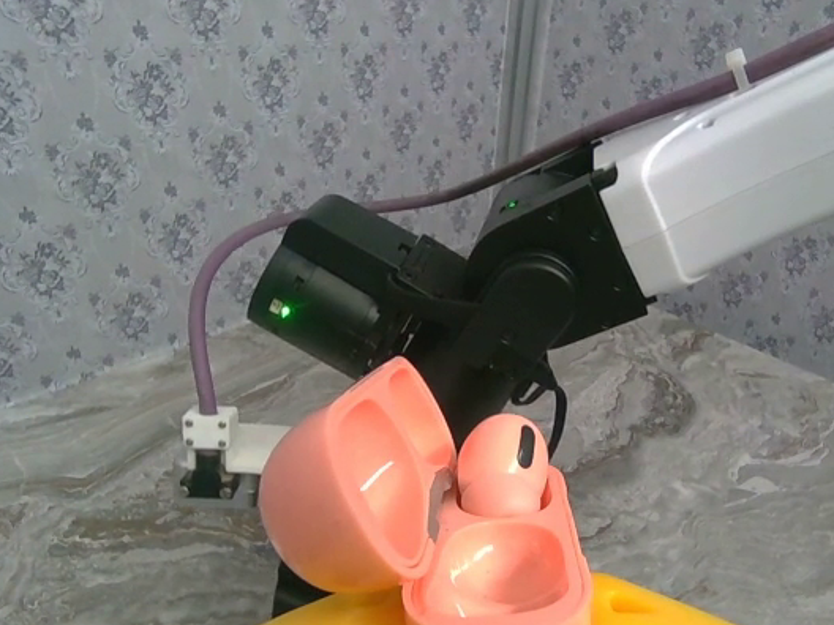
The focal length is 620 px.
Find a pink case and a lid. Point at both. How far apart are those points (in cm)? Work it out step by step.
Pink case: at (499, 598), depth ≈ 7.4 cm
Lid: at (349, 496), depth ≈ 6.0 cm
Offset in the image plane ≈ 2.1 cm
Depth offset = 7.4 - 6.0 = 1.4 cm
Straight-line distance = √(offset in the image plane² + depth offset²) = √(2.1² + 1.4²) = 2.5 cm
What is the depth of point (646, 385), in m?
0.630
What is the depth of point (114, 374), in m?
0.566
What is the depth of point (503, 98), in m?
0.856
